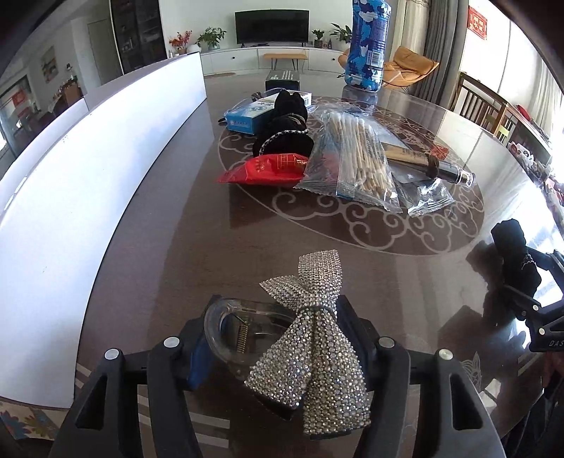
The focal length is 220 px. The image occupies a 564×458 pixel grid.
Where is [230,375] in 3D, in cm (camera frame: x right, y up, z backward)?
(-2.6, -7.4, -10.6)

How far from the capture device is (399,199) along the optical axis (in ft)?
0.585

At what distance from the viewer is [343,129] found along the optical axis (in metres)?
0.172

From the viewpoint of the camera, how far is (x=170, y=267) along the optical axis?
14.3 centimetres

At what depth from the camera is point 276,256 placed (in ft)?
0.484

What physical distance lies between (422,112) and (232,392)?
583mm

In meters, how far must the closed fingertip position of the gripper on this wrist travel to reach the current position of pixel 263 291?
0.010

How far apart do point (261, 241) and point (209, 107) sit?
0.962ft

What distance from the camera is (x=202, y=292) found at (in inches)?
5.25

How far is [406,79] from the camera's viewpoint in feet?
3.916

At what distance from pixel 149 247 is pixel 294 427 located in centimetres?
16.2

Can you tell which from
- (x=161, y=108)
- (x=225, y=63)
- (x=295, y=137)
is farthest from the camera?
(x=225, y=63)

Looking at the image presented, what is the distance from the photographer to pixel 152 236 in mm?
158

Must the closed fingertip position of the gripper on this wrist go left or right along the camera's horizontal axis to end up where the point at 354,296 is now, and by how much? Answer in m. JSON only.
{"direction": "right", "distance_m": 0.051}

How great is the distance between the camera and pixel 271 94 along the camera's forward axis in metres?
0.267

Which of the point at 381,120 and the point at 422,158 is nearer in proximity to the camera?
the point at 422,158

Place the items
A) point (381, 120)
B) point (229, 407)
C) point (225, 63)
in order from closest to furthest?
point (229, 407)
point (381, 120)
point (225, 63)

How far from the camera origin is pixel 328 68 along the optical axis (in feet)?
6.313

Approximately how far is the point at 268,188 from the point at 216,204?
4.7 centimetres

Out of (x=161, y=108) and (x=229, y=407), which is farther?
(x=161, y=108)

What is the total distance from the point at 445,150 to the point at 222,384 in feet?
1.338

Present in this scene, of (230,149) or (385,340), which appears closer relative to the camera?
(385,340)

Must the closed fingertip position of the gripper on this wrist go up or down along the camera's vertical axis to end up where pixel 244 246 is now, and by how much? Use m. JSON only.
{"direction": "up", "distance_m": 0.033}

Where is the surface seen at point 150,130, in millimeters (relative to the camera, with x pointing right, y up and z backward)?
(-142, 130, -191)

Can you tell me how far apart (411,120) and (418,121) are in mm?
25

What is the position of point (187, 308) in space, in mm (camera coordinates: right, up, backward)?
(-57, -41, -127)

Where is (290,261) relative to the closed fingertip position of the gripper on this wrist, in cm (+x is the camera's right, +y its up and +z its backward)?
(1.0, 2.4, -1.5)
